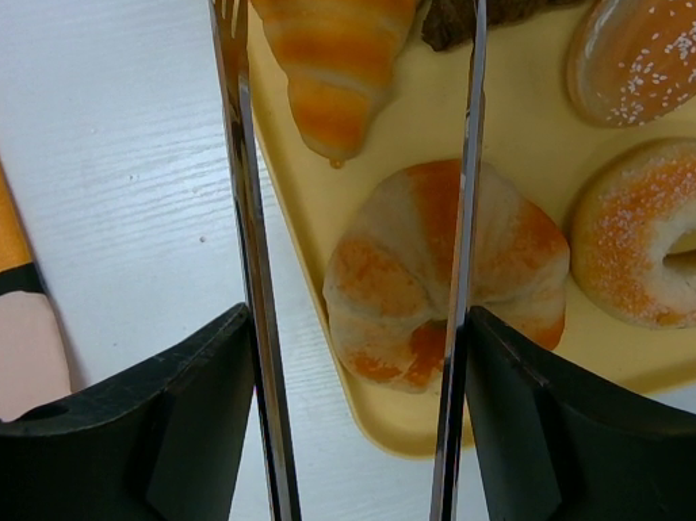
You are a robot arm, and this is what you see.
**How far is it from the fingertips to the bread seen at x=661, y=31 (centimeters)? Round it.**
15 centimeters

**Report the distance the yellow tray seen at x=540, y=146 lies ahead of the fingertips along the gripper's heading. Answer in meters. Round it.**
0.11 meters

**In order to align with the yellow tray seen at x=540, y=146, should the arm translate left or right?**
right

